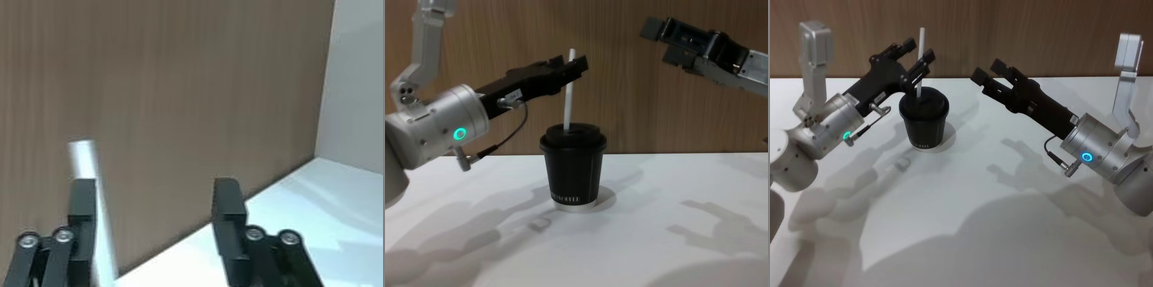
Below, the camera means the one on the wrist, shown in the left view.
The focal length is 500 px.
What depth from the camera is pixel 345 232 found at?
63.8 cm

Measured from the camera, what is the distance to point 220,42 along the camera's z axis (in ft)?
1.742

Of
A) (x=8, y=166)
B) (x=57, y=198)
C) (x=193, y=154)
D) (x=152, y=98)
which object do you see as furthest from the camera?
(x=193, y=154)

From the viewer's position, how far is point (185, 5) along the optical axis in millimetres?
460

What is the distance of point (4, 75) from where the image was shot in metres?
0.310

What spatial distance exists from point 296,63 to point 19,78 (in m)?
0.491

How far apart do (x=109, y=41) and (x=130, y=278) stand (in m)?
0.238

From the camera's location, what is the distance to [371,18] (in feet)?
2.555

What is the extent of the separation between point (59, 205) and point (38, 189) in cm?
3.0

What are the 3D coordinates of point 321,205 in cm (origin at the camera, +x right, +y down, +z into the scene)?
(17.5, 8.3, 70.7)

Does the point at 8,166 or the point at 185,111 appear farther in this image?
the point at 185,111

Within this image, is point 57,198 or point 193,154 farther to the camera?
point 193,154

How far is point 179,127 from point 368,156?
0.453 metres

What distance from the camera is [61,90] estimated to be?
0.355 m

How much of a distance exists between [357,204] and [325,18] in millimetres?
287

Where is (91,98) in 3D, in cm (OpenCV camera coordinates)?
(-7.9, -3.5, 38.4)

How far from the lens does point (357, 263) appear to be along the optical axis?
568mm

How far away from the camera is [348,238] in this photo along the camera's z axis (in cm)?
62.0

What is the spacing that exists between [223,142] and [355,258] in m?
0.190

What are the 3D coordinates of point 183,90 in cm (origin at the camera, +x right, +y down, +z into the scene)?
(-0.9, -5.3, 49.1)

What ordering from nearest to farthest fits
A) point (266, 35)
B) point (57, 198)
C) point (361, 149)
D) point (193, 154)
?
point (57, 198) → point (193, 154) → point (266, 35) → point (361, 149)

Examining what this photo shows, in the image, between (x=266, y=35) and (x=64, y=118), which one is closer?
(x=64, y=118)

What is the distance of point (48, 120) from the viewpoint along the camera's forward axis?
351 millimetres
